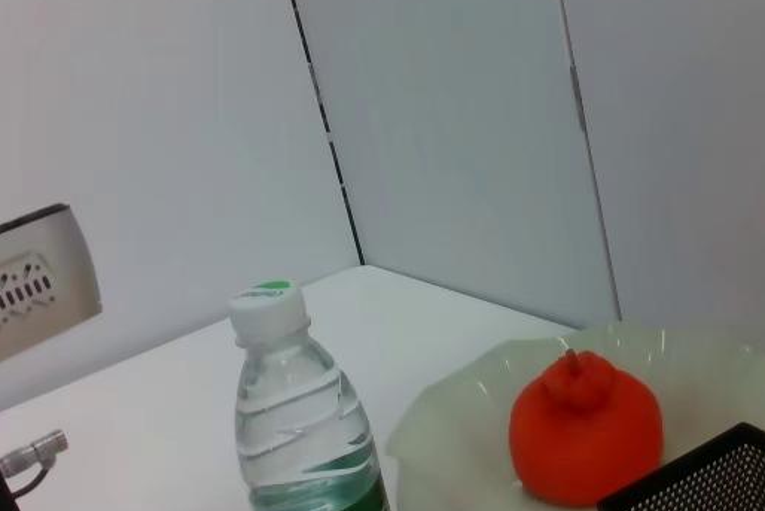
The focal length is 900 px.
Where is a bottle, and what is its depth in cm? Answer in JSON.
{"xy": [310, 470], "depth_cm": 39.6}
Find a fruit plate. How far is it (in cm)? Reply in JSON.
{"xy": [713, 383], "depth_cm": 52.2}
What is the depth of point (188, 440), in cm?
68.9
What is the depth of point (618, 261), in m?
0.663
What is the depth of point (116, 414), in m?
0.761
